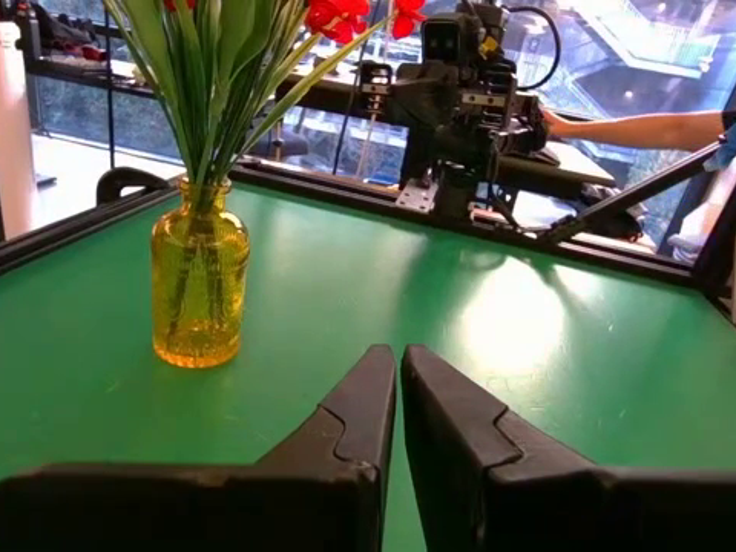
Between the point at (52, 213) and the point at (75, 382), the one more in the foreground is the point at (75, 382).
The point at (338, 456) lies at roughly 60 mm from the camera.
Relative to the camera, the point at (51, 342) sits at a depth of 339 mm.
